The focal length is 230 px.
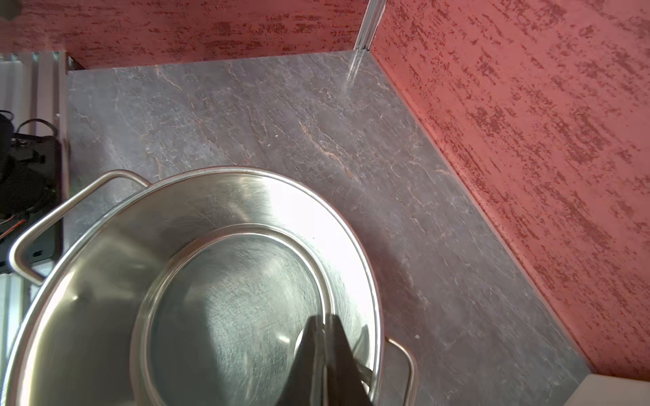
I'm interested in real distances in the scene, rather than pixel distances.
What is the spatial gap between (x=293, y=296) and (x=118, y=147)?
0.382 meters

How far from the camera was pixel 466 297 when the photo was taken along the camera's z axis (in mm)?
413

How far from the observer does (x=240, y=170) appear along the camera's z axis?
23.5 centimetres

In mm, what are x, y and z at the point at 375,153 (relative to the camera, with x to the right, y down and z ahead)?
(125, -96, 516)

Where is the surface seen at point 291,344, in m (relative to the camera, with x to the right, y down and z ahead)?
(-0.041, 0.193, 0.322)

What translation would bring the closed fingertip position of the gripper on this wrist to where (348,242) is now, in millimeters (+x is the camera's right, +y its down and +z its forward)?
(29, -7, 146)

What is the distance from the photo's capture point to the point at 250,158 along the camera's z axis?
1.444 ft

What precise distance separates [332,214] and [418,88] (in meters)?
0.529

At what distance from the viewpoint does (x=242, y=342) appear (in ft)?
1.022

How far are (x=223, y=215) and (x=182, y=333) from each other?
0.504 feet

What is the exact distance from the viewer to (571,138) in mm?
374

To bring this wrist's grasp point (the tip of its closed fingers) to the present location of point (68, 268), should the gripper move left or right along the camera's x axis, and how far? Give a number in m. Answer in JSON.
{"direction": "left", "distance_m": 0.192}

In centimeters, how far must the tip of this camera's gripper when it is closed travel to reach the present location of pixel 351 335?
18.9

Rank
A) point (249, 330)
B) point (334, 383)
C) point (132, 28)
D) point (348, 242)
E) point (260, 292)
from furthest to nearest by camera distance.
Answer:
point (132, 28) > point (260, 292) > point (249, 330) > point (348, 242) > point (334, 383)

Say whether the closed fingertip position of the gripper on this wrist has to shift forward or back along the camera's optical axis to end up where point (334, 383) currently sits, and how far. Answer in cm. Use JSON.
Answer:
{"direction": "back", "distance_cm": 3.1}

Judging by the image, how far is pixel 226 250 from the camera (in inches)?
14.03

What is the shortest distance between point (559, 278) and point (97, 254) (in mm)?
703

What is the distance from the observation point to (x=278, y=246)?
0.379m

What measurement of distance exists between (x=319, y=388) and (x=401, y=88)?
27.98 inches

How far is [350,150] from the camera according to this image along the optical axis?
0.504 meters

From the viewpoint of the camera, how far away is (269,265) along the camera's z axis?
36.2cm

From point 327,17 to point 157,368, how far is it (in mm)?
772

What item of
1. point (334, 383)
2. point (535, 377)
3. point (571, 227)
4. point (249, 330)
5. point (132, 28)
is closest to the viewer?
point (334, 383)

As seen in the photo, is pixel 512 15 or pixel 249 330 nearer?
pixel 249 330

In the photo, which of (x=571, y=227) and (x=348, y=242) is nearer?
(x=348, y=242)

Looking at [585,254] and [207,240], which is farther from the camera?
[585,254]

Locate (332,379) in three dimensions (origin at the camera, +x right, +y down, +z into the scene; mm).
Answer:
(3, 49, 66)
